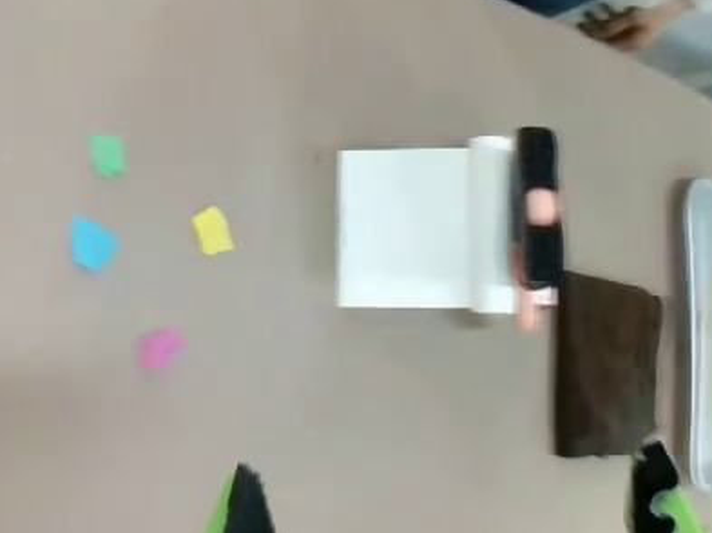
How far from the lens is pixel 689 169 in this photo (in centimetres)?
70.6

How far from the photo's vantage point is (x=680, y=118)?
0.704 m

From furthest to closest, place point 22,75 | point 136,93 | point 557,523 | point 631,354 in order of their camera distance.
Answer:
point 631,354 > point 557,523 > point 136,93 > point 22,75

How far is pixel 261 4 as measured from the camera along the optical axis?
39.9cm

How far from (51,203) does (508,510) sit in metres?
0.407

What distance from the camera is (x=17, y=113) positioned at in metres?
0.313

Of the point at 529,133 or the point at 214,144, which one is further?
the point at 214,144

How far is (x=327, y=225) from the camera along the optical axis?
41.9 centimetres

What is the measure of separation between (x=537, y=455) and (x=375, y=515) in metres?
0.167

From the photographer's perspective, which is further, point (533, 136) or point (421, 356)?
point (421, 356)

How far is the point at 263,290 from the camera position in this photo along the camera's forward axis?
392 mm

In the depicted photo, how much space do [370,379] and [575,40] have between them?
0.390 metres

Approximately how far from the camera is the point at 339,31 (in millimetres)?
432

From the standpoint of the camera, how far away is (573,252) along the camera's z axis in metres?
0.561

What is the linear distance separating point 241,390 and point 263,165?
0.445ft

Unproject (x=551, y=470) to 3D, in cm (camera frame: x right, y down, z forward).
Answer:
(16.7, 17.6, 53.2)

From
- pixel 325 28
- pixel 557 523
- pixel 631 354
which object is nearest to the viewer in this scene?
pixel 325 28

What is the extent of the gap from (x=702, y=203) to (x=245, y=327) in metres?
0.593

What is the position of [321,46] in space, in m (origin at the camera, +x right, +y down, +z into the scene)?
(-0.024, -0.147, 0.424)

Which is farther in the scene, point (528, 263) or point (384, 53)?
point (384, 53)

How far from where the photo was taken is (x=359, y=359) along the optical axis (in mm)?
428

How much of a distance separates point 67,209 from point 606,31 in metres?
0.659

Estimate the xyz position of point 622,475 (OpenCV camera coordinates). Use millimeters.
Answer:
(262, 209, 594)
